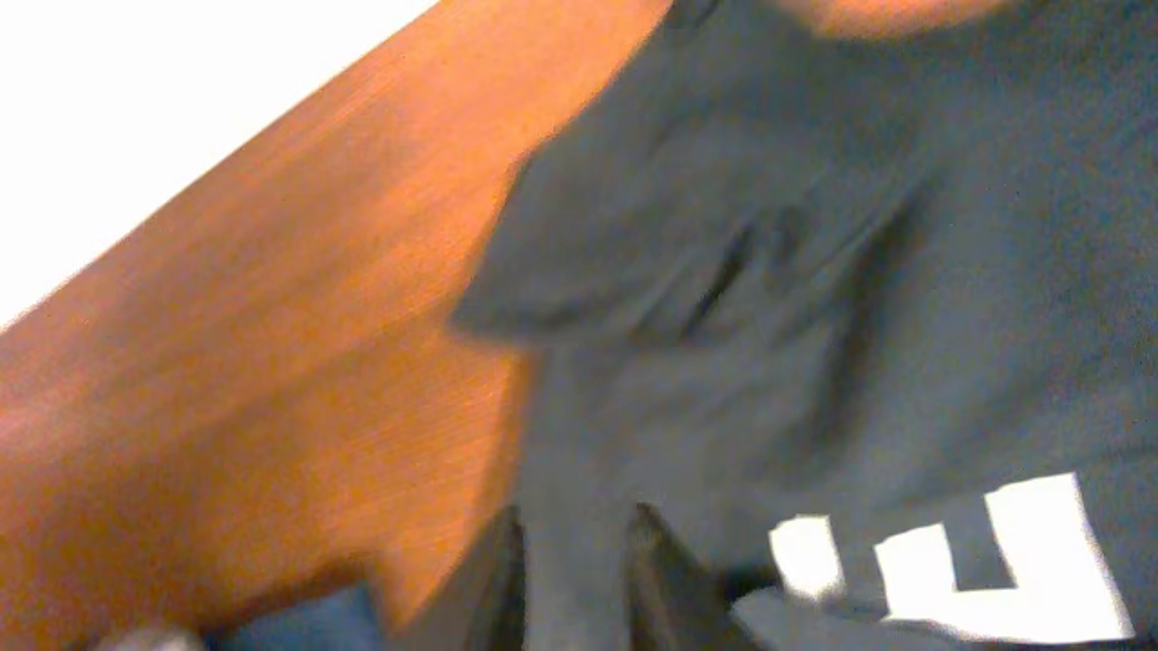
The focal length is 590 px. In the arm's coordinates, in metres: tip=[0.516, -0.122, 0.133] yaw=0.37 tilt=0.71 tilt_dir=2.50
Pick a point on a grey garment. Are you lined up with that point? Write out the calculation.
Grey garment: at (818, 272)
Going straight down, the gripper lands at: (724, 463)
Gap right in the picture: about 0.034 m
Gap up in the picture: about 0.066 m
Picture right, in the arm's axes = (cos(yaw), sin(yaw)) = (cos(0.37), sin(0.37)) = (0.932, 0.362)
Picture up, in the arm's axes = (-sin(yaw), cos(yaw)) = (-0.362, 0.932)
Move = gap right * picture right + gap up * picture up = 0.034 * (0.932, 0.362) + 0.066 * (-0.362, 0.932) = (0.008, 0.074) m
Goal = tip + move = (0.516, -0.122) + (0.008, 0.074) = (0.524, -0.048) m
Distance to move = sqrt(0.008^2 + 0.074^2) = 0.074 m
Lined up (within 0.02 m)? 0.074 >= 0.02, so no
